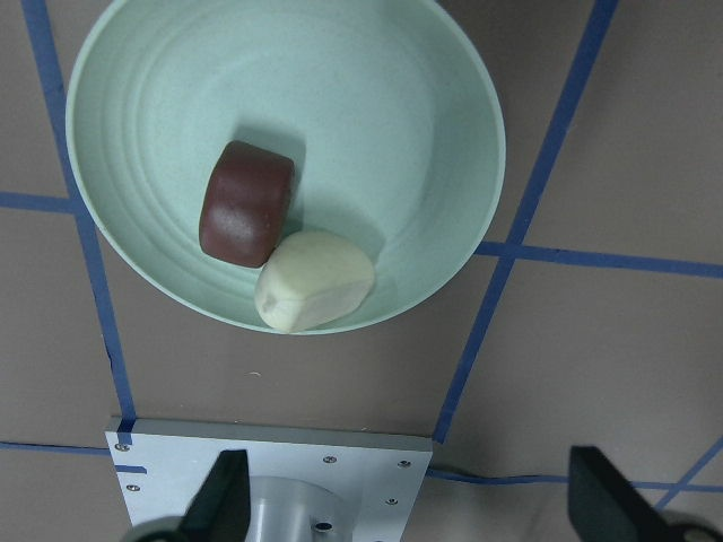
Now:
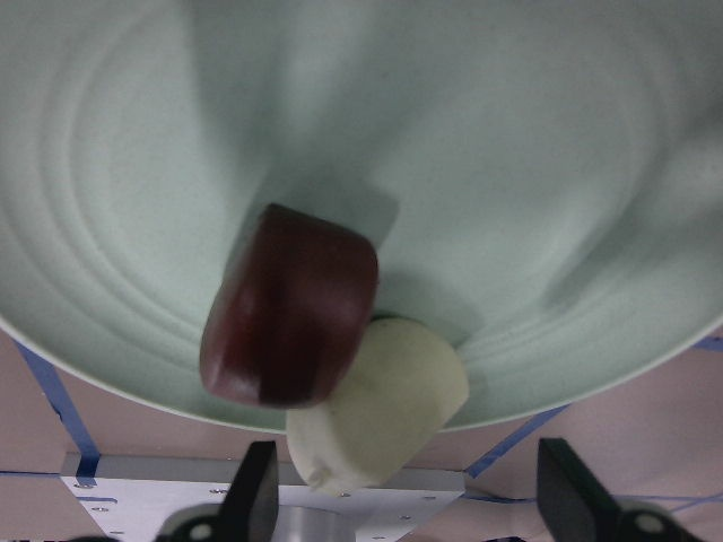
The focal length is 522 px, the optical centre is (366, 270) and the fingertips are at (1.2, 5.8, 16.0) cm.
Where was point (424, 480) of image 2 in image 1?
[397, 443]
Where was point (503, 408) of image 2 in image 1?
[406, 300]
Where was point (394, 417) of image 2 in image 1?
[315, 267]
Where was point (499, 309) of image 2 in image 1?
[390, 223]
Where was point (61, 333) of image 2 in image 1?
[123, 232]
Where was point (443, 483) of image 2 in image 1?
[413, 445]
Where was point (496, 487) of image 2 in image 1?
[464, 462]
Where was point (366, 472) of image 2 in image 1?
[294, 290]
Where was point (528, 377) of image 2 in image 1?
[420, 275]
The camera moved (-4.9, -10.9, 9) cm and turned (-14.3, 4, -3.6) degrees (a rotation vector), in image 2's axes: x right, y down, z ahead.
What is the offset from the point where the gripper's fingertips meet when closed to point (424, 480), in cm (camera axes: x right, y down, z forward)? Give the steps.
Same point in image 1: (397, 443)
Lens distortion: small
Corrected for the turn = (397, 443) rotated by (14.3, -4, 3.6) degrees = (353, 307)
Shift in y = 307 - 480 = -173 px
Pixels from centre = 307 - 270 = 37 px
Depth = (focal length · move down - pixels from centre · move ahead) / shift = (522 · (-10.9) - 37 · 9) / (-173) = (-5689.8 - 333) / (-173) = -6022.8 / (-173) = 34.8 cm
Right of the camera = (x - centre x) · depth / focal length = (424 - 366) · 34.8 / 522 = 3.9 cm
Down from the camera = (y - centre y) · depth / focal length = (480 - 270) · 34.8 / 522 = 14.0 cm
From the fingertips = (right, down, depth) - fingertips = (3.9, 14.0, 34.8) - (1.2, 5.8, 16.0) = (2.7, 8.2, 18.8) cm
Would the fingertips close on that exact spot? no
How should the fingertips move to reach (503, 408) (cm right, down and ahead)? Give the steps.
Same point in image 1: (406, 300)
Lens distortion: small
Corrected for the turn = (406, 300) rotated by (14.3, -4, 3.6) degrees = (372, 170)
Shift in y = 170 - 408 = -238 px
Pixels from centre = 170 - 270 = -100 px
Depth = (focal length · move down - pixels from centre · move ahead) / shift = (522 · (-10.9) - (-100) · 9) / (-238) = (-5689.8 - (-900)) / (-238) = -4789.8 / (-238) = 20.1 cm
Right of the camera = (x - centre x) · depth / focal length = (503 - 366) · 20.1 / 522 = 5.3 cm
Down from the camera = (y - centre y) · depth / focal length = (408 - 270) · 20.1 / 522 = 5.3 cm
From the fingertips = (right, down, depth) - fingertips = (5.3, 5.3, 20.1) - (1.2, 5.8, 16.0) = (4.1, -0.5, 4.1) cm
Would the fingertips close on that exact spot? no
